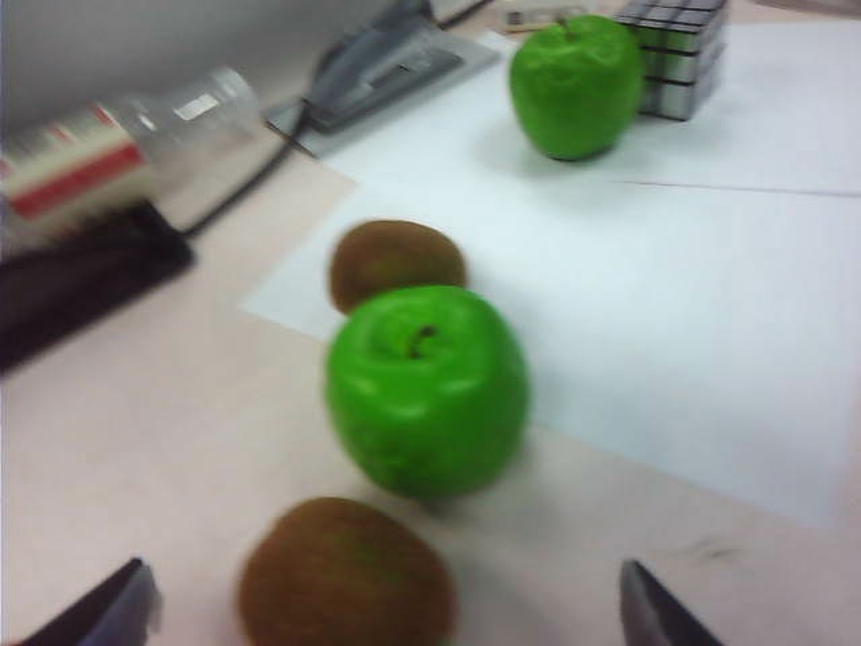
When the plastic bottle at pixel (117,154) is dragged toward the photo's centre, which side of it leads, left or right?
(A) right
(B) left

(A)

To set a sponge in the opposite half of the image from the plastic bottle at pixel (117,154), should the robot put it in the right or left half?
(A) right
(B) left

(A)

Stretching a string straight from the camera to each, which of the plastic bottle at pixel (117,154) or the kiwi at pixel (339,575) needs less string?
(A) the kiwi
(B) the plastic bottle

(A)

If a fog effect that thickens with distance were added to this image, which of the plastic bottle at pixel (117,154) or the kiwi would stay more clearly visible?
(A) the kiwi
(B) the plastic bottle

(A)

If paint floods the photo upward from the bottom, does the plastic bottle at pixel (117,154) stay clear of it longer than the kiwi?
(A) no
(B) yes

(B)

